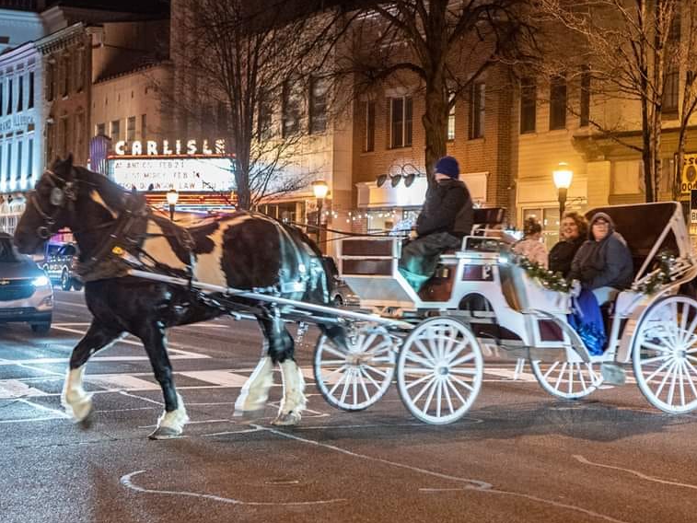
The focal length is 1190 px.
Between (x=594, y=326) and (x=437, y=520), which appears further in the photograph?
(x=594, y=326)

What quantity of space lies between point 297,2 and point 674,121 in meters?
13.5

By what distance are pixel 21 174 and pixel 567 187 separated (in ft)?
153

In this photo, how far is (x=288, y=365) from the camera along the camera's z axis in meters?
10.9

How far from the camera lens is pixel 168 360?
994 centimetres

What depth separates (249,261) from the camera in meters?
11.0

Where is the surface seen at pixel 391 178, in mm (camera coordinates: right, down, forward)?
(1317, -2534, 36161)

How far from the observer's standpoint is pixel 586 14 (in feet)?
80.3

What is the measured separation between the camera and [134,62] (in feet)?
190

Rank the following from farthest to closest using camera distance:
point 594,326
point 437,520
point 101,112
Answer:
1. point 101,112
2. point 594,326
3. point 437,520

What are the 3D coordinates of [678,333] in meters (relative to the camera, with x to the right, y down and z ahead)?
(3.30, 0.72, 11.87)

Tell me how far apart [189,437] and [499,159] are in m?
23.5

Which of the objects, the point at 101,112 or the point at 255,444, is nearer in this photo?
the point at 255,444

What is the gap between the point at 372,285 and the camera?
37.3ft

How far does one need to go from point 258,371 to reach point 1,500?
3.74m

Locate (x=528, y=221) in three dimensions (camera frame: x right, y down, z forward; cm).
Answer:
(206, -46, 1364)

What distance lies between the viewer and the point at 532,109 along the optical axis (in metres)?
31.7

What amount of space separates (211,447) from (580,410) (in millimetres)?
4263

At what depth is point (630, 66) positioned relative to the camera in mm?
23087

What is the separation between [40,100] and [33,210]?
5711 cm

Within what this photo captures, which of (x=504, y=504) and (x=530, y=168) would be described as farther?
(x=530, y=168)

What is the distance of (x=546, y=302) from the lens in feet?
38.2

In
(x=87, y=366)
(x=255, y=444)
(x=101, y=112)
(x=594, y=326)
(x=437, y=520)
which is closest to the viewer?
(x=437, y=520)
